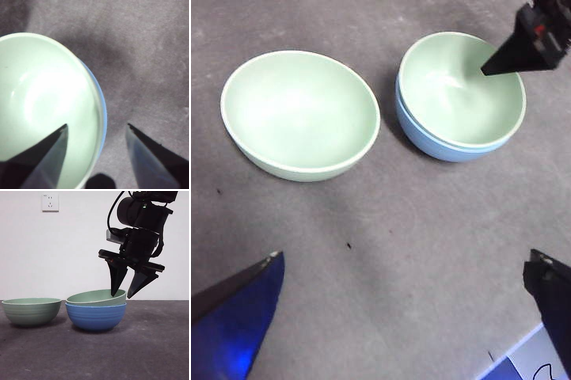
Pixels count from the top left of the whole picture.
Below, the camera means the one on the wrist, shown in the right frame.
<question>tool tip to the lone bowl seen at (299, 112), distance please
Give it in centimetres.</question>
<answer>28.9 centimetres</answer>
